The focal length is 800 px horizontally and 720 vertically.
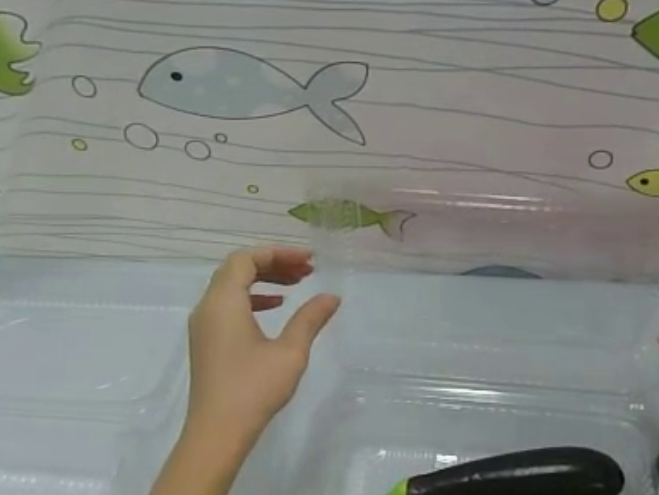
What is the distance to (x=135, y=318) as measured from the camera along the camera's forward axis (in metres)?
0.67

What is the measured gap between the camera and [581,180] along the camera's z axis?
597 mm

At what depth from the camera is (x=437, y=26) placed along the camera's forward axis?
53.0cm

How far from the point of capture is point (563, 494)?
0.50 meters

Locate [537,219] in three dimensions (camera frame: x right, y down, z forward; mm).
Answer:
(165, -24, 635)

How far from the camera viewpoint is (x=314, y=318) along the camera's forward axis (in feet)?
1.51

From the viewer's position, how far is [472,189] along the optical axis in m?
0.62

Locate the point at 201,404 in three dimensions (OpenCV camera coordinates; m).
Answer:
(-0.067, 0.092, 0.419)

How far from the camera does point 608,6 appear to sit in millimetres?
503

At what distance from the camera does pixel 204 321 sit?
440 mm

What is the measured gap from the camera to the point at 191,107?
602mm
